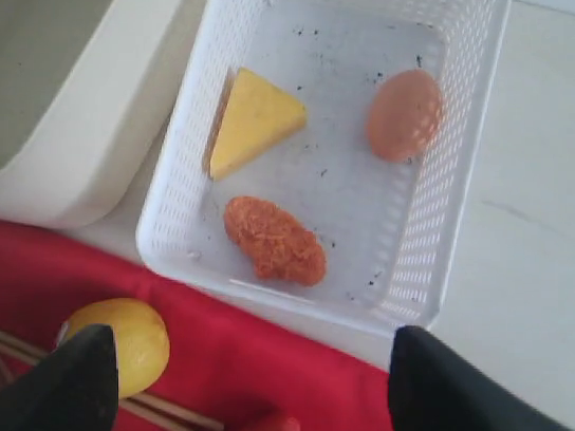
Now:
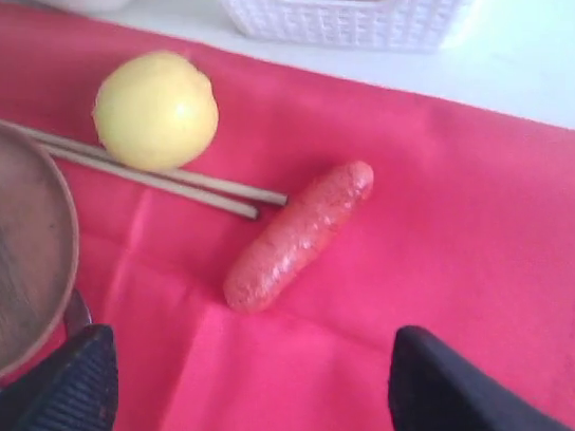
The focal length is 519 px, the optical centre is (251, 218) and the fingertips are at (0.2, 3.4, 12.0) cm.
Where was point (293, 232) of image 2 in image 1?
out of view
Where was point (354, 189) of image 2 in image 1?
out of view
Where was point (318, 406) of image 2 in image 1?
out of view
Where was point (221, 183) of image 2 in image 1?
[168, 405]
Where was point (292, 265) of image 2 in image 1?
out of view
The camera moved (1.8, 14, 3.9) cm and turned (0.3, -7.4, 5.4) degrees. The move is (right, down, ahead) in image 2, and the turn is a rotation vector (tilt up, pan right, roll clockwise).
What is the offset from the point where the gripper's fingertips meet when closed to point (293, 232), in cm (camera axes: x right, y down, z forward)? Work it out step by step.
In image 1: out of view, so can't triangulate
Depth ≈ 25.4 cm
Right of the camera = (x - centre x) · depth / focal length = (293 - 251) · 25.4 / 519 = 2.1 cm
Down from the camera = (y - centre y) · depth / focal length = (232 - 218) · 25.4 / 519 = 0.7 cm
From the fingertips = (right, down, depth) - fingertips = (2.1, 0.7, 25.4) - (0.2, 3.4, 12.0) = (1.9, -2.7, 13.4) cm
Would the fingertips close on that exact spot? no
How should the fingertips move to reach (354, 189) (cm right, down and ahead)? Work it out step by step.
In image 1: out of view, so can't triangulate
Depth ≈ 24.9 cm
Right of the camera = (x - centre x) · depth / focal length = (354 - 251) · 24.9 / 519 = 4.9 cm
Down from the camera = (y - centre y) · depth / focal length = (189 - 218) · 24.9 / 519 = -1.4 cm
From the fingertips = (right, down, depth) - fingertips = (4.9, -1.4, 24.9) - (0.2, 3.4, 12.0) = (4.7, -4.8, 12.9) cm
Would the fingertips close on that exact spot? no
